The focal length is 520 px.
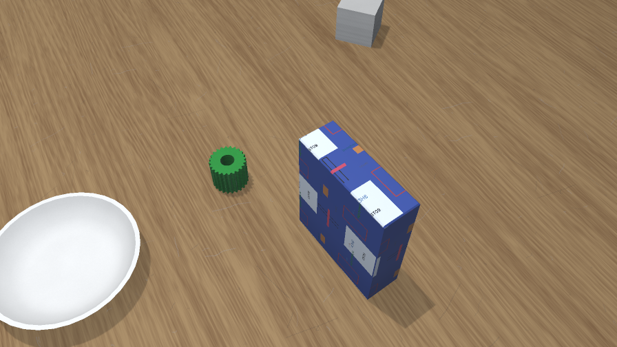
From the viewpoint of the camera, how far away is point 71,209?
1.217 ft

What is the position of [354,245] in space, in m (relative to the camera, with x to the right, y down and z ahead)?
(0.028, 0.044, 0.316)

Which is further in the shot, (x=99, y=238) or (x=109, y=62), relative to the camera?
(x=109, y=62)

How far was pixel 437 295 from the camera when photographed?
1.135 feet

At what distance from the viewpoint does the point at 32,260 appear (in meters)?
0.355

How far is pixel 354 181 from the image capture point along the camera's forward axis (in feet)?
0.949

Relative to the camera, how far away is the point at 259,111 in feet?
1.474

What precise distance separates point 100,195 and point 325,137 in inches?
6.82

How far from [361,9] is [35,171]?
1.023 feet

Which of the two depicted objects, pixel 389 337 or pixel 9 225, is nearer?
pixel 389 337

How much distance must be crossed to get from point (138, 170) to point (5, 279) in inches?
4.67

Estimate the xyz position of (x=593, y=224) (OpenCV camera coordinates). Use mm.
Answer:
(210, 38, 381)

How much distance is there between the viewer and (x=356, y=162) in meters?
0.297

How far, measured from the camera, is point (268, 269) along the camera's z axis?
0.357 metres

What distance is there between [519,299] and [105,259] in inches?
11.08

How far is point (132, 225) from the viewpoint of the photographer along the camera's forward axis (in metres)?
0.354

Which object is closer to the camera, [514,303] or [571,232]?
[514,303]
